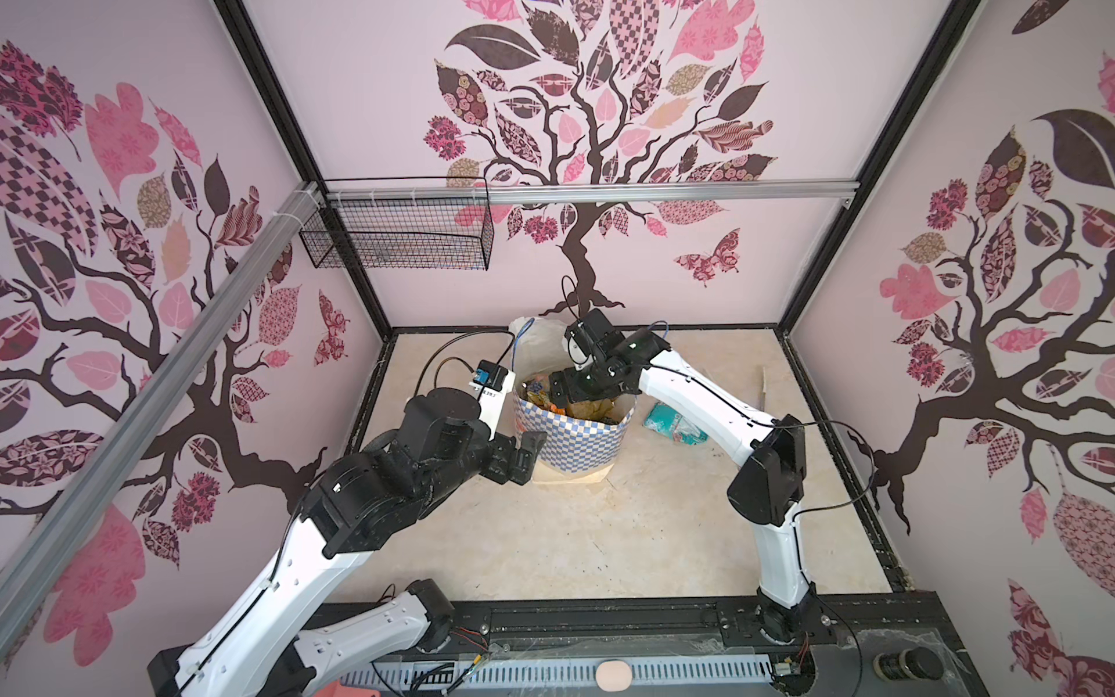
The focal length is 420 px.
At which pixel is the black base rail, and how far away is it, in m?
(831, 654), 0.740 m
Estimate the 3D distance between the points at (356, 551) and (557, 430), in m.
0.421
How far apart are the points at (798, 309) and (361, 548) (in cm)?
121.2
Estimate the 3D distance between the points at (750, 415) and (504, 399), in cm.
31.3
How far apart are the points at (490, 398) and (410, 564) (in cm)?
52.3
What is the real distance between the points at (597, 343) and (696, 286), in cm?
64.1
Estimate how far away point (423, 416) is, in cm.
39.7
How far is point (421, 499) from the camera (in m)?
0.411
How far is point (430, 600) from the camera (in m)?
0.664
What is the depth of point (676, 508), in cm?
90.7
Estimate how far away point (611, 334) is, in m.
0.672
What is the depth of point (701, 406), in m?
0.554
